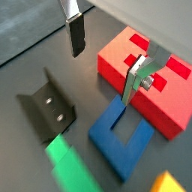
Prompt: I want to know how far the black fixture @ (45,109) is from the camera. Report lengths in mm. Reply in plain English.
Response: Around 292mm.

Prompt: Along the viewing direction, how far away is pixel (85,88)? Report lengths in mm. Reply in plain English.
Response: Somewhere near 327mm.

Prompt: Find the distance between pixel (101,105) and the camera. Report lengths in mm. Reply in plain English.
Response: Estimated at 304mm.

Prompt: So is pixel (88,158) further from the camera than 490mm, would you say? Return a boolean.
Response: False

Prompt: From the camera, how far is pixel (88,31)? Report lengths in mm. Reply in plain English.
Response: 444mm or so.

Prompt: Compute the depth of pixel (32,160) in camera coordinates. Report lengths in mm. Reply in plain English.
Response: The depth is 246mm.

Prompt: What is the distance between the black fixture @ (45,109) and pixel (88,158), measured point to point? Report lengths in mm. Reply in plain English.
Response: That's roughly 140mm.

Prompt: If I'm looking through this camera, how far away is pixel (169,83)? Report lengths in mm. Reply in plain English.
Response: 267mm.

